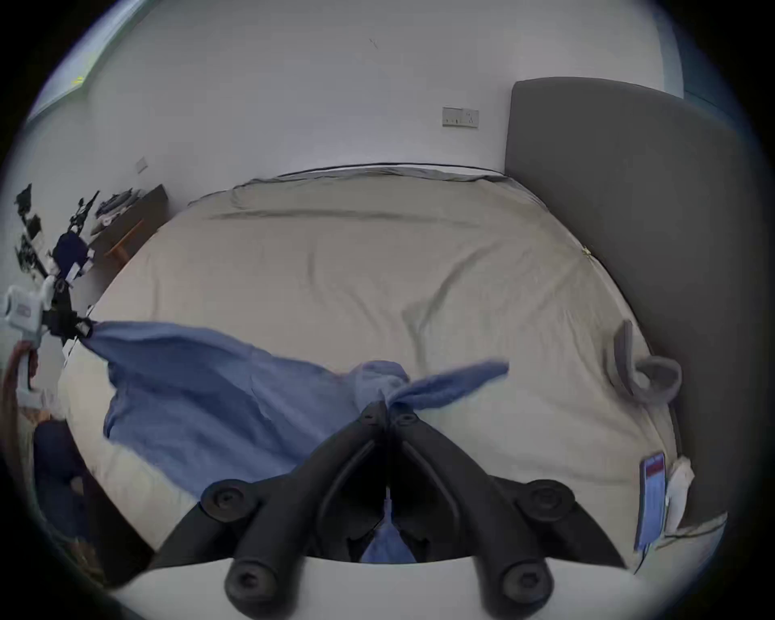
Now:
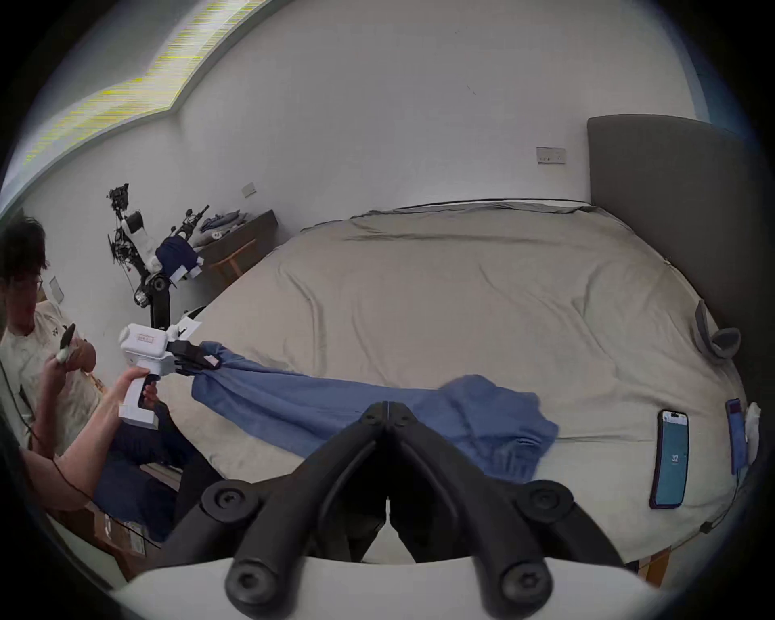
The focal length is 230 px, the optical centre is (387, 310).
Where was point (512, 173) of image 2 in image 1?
[410, 136]
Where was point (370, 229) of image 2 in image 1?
[240, 202]
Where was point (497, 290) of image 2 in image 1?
[314, 285]
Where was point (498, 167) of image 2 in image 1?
[394, 129]
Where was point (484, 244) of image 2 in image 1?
[336, 219]
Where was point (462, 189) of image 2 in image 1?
[351, 153]
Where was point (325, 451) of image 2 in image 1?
on the gripper
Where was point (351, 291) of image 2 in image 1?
[186, 287]
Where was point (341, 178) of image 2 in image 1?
[225, 146]
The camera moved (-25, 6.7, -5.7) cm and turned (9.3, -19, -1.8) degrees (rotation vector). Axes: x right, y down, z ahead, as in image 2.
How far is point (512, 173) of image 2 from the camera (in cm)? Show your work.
In image 1: (410, 136)
Lens distortion: too large to triangulate
Estimated depth: about 102.9 cm
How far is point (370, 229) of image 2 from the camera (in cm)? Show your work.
In image 1: (240, 202)
Lens distortion: too large to triangulate
Estimated depth: about 111.9 cm
